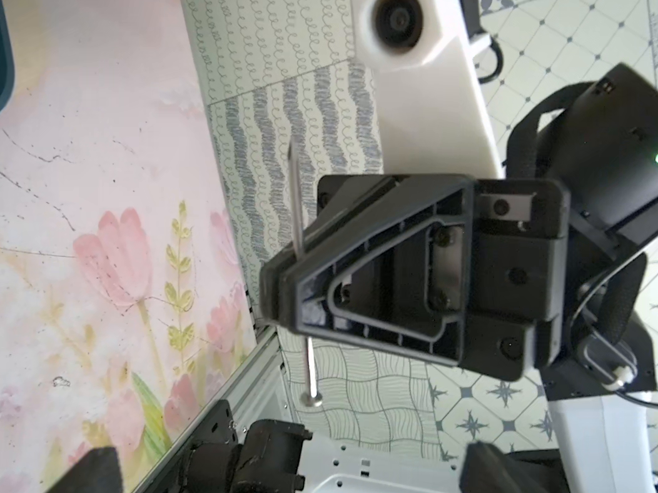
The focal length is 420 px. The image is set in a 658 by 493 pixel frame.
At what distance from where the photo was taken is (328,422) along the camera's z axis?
81.5 centimetres

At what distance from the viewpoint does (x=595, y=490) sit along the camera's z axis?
32.2 centimetres

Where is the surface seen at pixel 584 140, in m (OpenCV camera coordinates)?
(0.117, -0.047, 0.206)

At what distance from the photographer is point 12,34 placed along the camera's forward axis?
13.42 inches

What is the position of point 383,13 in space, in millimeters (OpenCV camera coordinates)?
(20, -83, 160)

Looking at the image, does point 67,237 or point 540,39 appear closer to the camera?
point 67,237

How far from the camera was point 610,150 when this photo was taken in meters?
0.20

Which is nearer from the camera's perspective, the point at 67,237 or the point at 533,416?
the point at 67,237

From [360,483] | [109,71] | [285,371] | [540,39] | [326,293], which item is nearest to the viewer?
[326,293]

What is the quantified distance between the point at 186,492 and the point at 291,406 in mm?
357

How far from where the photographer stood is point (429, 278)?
160 millimetres

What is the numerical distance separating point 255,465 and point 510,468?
1.298 feet

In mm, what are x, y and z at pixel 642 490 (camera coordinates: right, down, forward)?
(214, 157, 317)

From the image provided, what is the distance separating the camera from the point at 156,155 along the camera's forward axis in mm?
516

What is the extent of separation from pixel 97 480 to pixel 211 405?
516 millimetres

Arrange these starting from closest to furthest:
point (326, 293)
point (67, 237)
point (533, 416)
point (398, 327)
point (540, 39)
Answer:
point (326, 293)
point (398, 327)
point (67, 237)
point (540, 39)
point (533, 416)

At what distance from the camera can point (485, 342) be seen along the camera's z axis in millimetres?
160

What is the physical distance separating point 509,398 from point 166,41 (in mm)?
734

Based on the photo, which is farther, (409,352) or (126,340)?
(126,340)

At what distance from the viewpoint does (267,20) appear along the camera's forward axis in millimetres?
669

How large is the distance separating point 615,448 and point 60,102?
521mm

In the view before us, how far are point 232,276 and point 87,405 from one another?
312mm

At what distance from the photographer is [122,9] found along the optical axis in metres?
0.48
